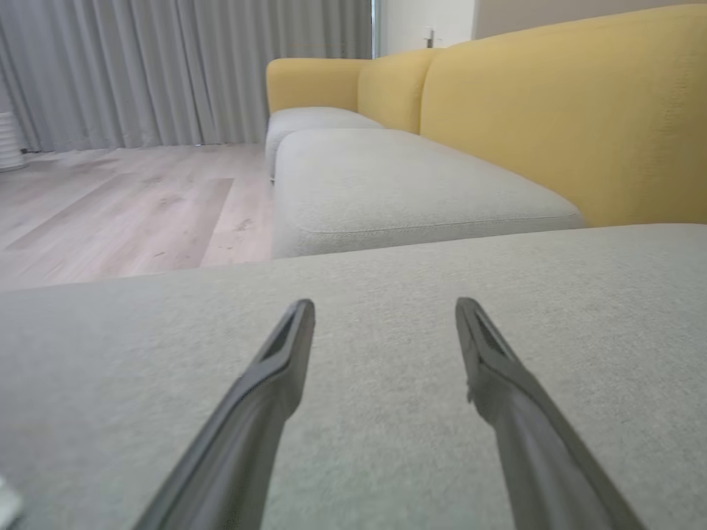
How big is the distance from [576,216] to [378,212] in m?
0.384

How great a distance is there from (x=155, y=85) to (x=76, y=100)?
61.1 centimetres

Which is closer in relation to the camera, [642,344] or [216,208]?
[642,344]

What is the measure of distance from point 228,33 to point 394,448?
3.626m

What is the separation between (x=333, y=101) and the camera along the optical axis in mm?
2597

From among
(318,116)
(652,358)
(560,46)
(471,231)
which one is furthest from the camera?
(318,116)

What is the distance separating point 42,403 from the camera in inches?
7.66

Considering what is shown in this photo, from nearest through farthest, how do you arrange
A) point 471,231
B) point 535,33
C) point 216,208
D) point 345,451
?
1. point 345,451
2. point 471,231
3. point 535,33
4. point 216,208

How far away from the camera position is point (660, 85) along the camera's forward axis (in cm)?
53.7

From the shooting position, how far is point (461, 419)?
0.171 meters

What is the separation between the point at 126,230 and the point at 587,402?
1.675 metres

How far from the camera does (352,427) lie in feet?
0.560

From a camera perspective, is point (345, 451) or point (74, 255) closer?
point (345, 451)

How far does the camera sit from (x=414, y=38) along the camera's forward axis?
7.473 ft

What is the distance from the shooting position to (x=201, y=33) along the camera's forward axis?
9.848 feet

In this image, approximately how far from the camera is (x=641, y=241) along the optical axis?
15.49 inches

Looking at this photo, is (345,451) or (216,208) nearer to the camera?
(345,451)

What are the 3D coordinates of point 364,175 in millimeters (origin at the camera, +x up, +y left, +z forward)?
(176, -22, 718)

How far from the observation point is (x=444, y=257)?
350 millimetres

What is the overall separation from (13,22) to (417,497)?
161.02 inches

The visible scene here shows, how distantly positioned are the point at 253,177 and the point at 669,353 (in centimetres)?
222.7

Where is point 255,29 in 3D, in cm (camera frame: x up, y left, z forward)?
(193.0, 80.0, 305.7)

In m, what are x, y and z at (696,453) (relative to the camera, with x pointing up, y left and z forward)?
(-0.090, -0.162, 0.148)
